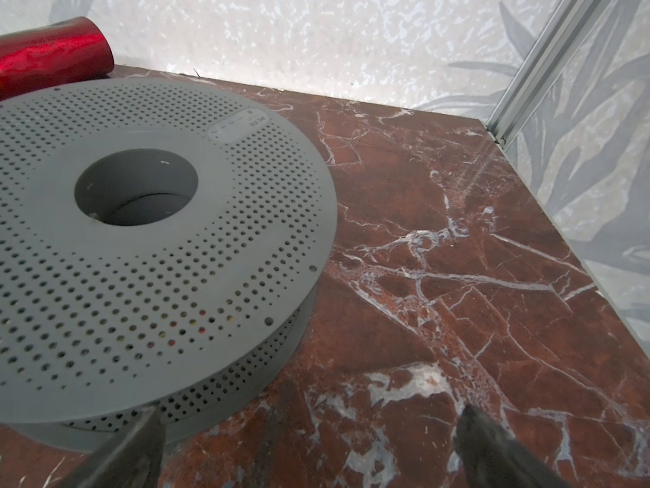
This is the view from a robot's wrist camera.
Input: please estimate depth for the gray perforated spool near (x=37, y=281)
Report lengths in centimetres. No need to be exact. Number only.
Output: 10
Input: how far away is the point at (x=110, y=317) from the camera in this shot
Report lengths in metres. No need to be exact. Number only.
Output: 0.10
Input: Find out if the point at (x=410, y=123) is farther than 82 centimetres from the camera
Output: nope
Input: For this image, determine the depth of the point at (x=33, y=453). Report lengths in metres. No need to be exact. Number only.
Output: 0.12
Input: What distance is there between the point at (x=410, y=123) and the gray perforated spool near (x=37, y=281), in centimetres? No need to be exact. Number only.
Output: 38
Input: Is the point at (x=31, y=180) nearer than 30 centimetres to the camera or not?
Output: yep
